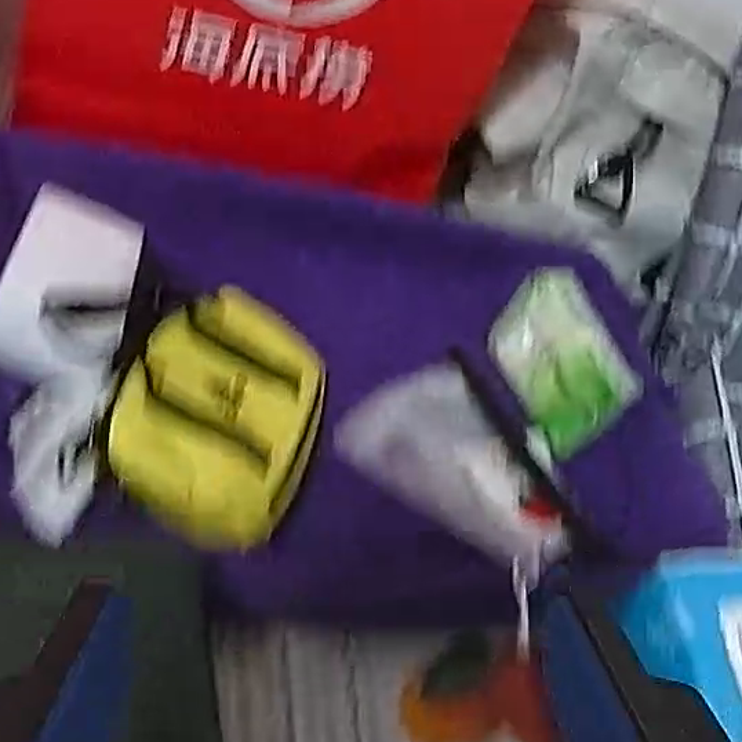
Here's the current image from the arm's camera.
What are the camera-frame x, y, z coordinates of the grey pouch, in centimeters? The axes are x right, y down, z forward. (4.2, 2.5, 36.2)
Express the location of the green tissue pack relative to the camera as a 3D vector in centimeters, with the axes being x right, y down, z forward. (10.4, -1.2, 38.8)
